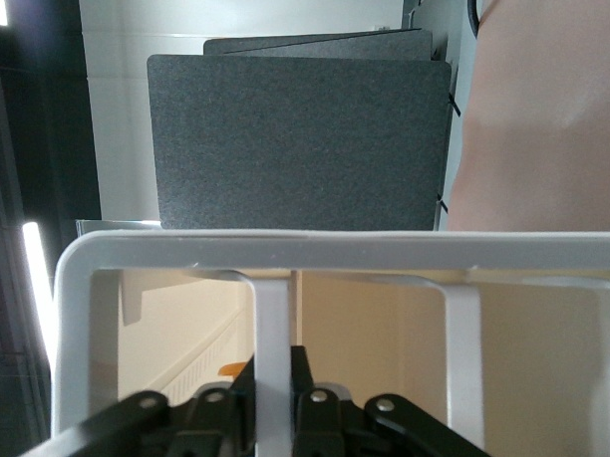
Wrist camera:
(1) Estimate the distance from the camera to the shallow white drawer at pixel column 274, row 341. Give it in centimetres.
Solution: 12.8 centimetres
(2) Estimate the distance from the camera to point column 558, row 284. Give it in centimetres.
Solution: 14.4 centimetres
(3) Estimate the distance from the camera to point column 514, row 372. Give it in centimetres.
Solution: 18.5 centimetres
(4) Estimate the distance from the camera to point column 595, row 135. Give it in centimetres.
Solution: 28.3 centimetres
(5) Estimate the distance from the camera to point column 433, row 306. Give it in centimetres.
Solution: 14.6 centimetres
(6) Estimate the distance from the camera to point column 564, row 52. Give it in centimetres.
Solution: 32.2 centimetres
